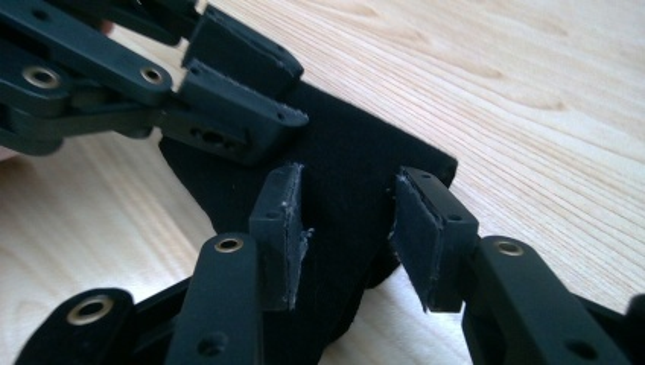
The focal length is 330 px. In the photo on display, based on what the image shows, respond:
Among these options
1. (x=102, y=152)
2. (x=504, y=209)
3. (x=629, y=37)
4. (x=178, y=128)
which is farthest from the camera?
(x=629, y=37)

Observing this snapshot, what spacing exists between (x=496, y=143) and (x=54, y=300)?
7.57 inches

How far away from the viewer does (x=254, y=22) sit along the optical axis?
0.670 ft

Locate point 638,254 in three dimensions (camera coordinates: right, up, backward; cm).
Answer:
(11.9, -2.7, -12.4)

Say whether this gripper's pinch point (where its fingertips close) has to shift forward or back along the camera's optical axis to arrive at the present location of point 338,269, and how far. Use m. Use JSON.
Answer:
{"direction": "back", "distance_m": 0.019}

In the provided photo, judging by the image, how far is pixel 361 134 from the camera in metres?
0.12

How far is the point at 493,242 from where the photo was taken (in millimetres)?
64

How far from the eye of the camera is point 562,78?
17.3 cm

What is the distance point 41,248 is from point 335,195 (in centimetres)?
12.3

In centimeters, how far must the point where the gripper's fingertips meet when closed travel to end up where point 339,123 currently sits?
2.8

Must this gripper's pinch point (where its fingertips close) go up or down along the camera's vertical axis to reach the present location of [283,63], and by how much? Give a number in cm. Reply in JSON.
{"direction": "up", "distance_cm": 5.0}

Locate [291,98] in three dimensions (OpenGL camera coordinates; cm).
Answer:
(-1.2, 3.3, -13.0)

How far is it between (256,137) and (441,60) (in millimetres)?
128

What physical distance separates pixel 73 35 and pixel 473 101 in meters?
0.16

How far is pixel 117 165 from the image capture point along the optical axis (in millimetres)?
151

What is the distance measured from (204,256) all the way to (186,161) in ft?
0.26

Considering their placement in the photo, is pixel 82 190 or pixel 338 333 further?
pixel 82 190

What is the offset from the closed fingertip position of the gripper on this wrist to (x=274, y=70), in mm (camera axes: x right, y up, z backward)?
(-26, 48, -10)

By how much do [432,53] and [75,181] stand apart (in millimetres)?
191

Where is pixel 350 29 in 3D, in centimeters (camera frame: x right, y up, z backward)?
(1.7, 9.2, -19.8)

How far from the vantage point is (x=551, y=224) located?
0.13m

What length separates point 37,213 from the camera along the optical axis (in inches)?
5.50

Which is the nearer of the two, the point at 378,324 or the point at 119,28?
the point at 378,324

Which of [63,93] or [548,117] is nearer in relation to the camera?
[63,93]

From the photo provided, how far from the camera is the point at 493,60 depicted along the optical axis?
0.18 m

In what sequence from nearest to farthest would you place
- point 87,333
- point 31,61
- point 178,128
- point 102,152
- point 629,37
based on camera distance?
1. point 87,333
2. point 31,61
3. point 178,128
4. point 102,152
5. point 629,37

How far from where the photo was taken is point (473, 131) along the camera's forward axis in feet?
0.51
